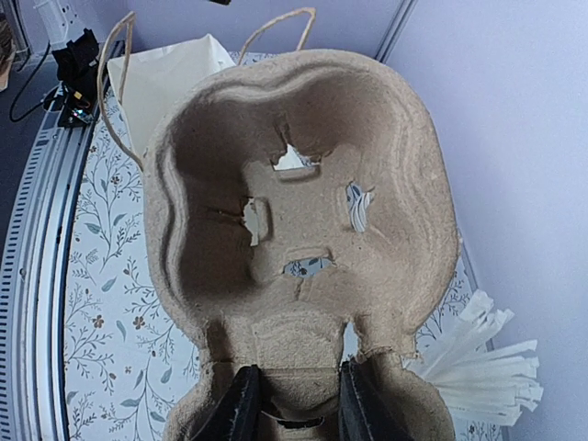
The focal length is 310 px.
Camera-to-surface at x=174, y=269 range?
102 millimetres.

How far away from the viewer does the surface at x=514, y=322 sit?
455 millimetres.

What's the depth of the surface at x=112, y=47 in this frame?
634 millimetres.

